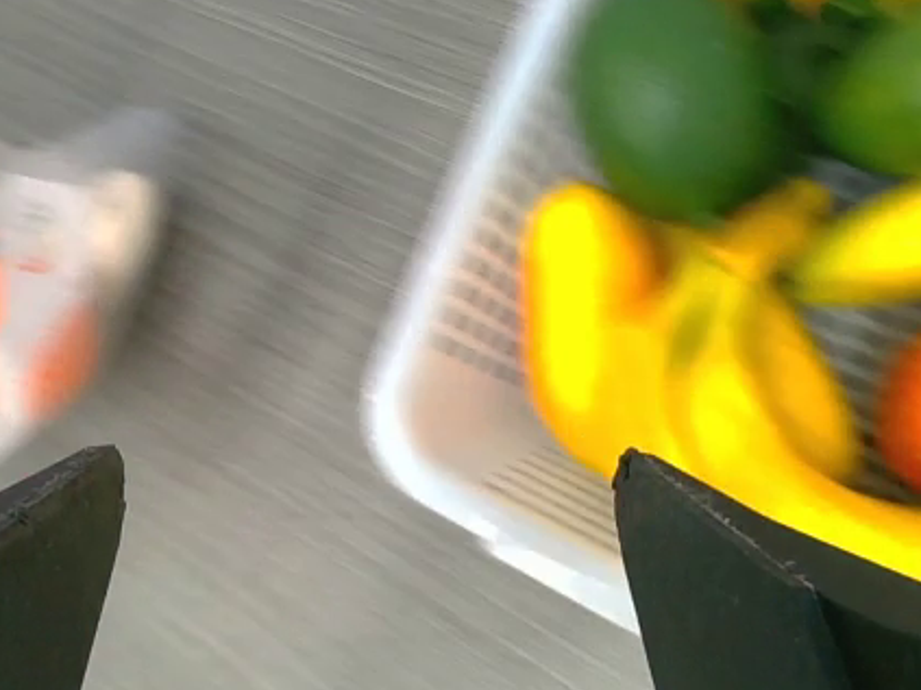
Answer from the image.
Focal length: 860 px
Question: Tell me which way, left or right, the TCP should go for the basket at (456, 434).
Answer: right

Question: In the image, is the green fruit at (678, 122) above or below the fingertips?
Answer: above

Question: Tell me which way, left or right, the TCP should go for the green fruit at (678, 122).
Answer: right

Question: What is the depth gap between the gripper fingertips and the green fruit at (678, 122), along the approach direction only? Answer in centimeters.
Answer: about 15 cm

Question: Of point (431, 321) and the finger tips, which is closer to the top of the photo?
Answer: point (431, 321)

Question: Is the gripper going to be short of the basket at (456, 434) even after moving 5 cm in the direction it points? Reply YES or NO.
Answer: YES

